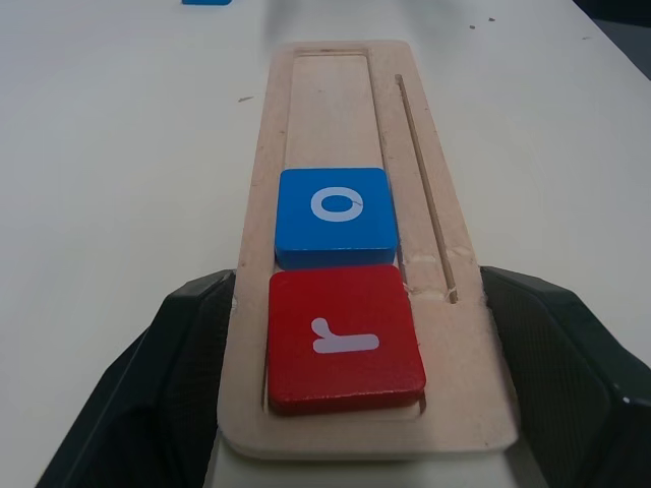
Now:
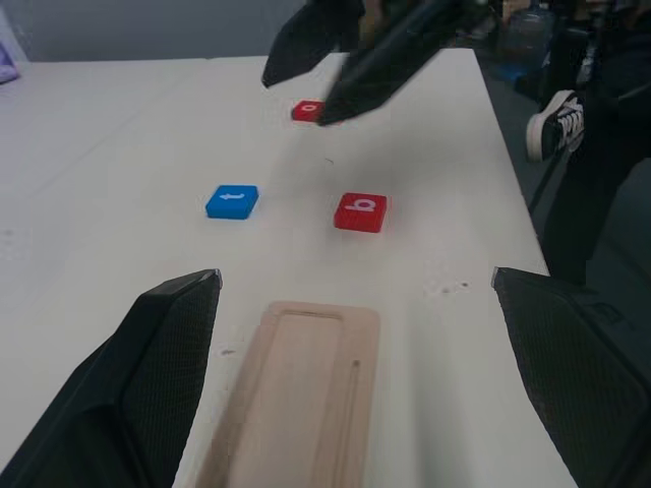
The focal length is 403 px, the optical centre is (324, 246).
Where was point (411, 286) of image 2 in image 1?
[433, 29]
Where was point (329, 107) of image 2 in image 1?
out of view
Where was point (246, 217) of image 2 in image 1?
[227, 3]
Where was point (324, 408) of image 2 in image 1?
[379, 116]
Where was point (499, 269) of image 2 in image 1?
on the gripper
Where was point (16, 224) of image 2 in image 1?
out of view
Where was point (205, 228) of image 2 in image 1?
[177, 18]
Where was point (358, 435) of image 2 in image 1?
[425, 128]
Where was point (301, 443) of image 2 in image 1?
[364, 143]
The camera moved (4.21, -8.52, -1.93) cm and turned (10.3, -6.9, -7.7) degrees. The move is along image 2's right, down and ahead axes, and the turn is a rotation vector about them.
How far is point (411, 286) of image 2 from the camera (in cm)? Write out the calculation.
Match in image 1: (433, 29)
Lens distortion: small
Corrected for the turn = (433, 29) rotated by (-10.3, 6.9, 7.7) degrees = (500, 127)
Parallax in y = 127 - 286 = -159 px
Pixels from centre = 127 - 246 = -119 px
Depth = (focal length * move down - pixels from centre * move ahead) / parallax = (403 * (-8.52) - (-119) * (-1.93)) / (-159) = (-3433.56 - 229.67) / (-159) = -3663.23 / (-159) = 23.0 cm
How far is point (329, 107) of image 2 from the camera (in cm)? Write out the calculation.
Match in image 1: out of view, so can't triangulate
Depth: about 16.6 cm
